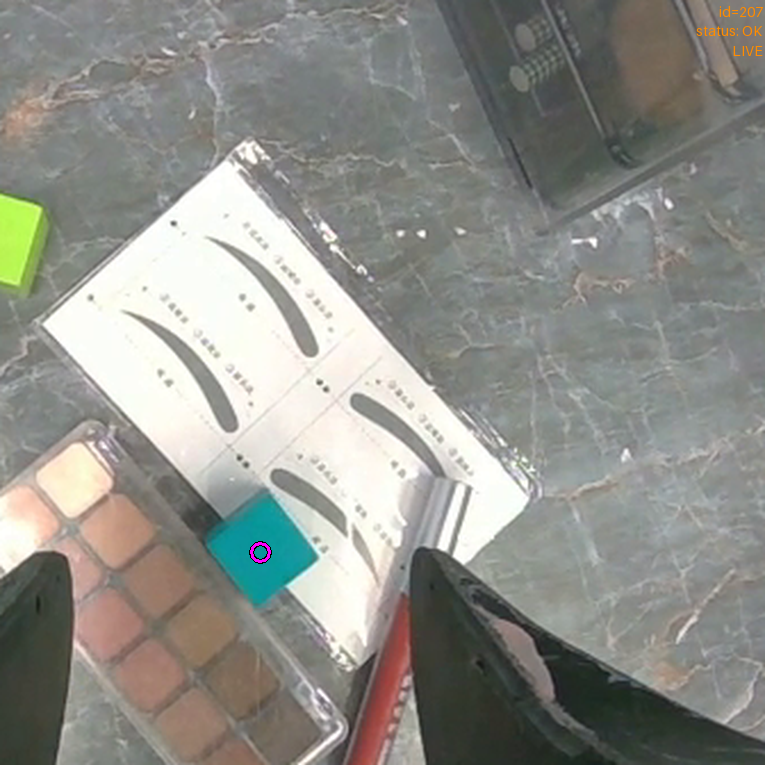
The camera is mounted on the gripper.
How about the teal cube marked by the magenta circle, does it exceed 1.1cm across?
yes
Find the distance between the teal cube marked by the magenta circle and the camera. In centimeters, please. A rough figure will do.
approx. 30cm
